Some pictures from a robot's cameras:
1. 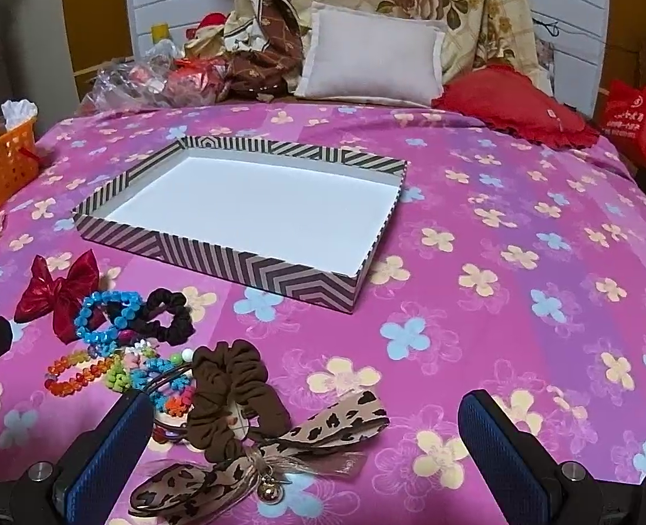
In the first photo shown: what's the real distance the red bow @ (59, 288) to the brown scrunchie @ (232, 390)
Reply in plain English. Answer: My estimate is 207mm.
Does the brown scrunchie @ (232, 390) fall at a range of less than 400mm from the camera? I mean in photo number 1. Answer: Yes.
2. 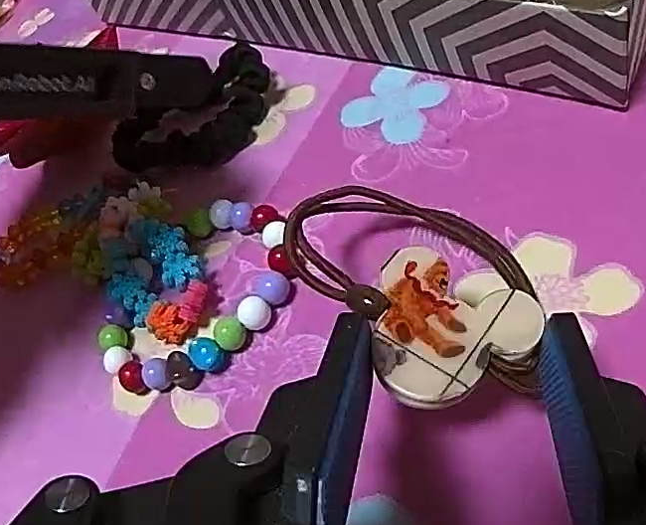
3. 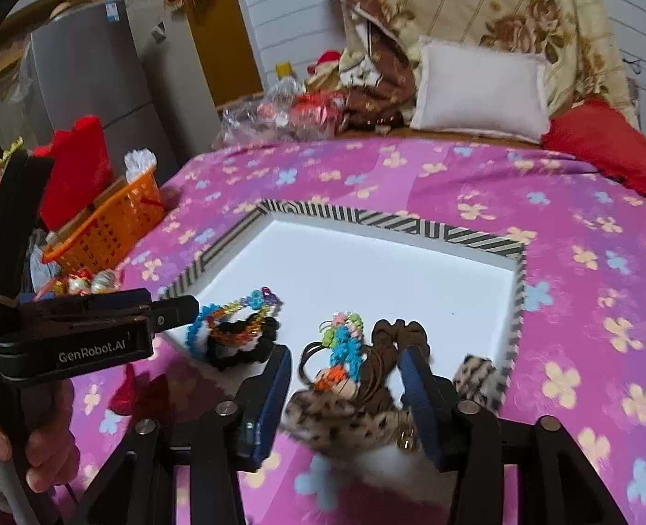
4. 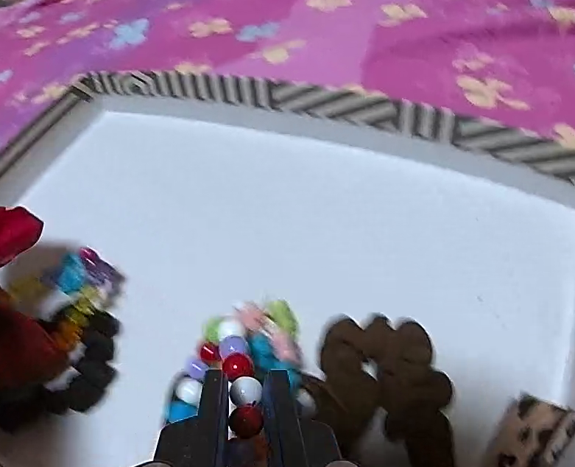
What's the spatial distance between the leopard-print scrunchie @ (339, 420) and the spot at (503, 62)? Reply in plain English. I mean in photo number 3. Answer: Straight line: 982mm.
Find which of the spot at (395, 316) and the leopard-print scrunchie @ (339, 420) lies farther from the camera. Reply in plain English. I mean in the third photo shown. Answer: The spot at (395, 316) sits farther back.
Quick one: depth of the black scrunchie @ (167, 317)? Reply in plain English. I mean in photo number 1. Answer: Its depth is about 266mm.
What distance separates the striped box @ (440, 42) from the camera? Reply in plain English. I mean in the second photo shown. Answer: That's 193mm.
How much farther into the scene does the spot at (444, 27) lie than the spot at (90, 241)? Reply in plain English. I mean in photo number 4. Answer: 98mm.
